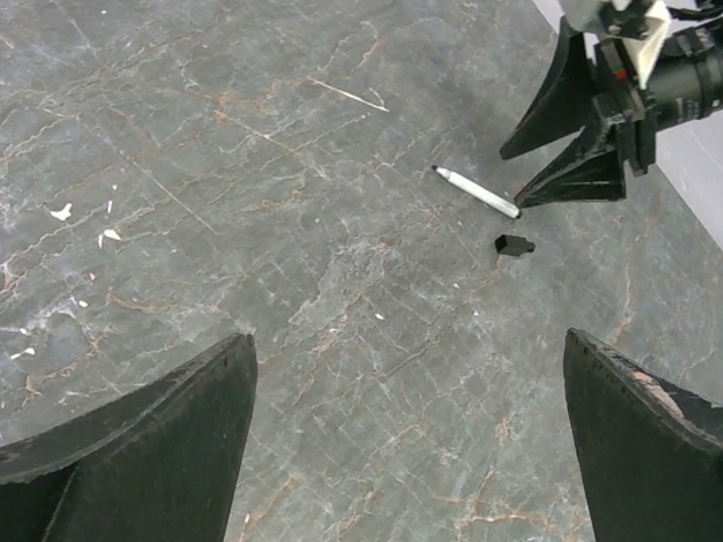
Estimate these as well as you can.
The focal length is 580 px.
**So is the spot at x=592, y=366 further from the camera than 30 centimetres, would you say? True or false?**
False

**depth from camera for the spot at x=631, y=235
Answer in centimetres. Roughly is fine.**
56

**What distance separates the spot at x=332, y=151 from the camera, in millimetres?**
419

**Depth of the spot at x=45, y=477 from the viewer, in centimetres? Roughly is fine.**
7

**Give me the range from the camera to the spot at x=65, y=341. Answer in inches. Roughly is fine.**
11

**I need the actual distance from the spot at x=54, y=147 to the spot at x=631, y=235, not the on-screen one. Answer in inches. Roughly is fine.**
19

